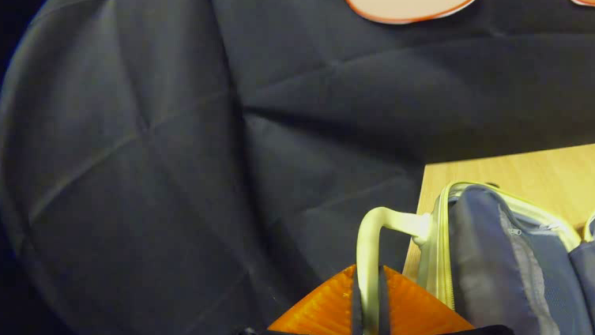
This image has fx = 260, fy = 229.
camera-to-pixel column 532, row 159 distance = 395 millimetres.
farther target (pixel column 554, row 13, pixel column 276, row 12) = Pixel column 276, row 12.
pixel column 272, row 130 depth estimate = 644 millimetres.
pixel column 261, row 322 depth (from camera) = 548 millimetres.
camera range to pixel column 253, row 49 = 548 millimetres.
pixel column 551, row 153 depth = 369 millimetres.
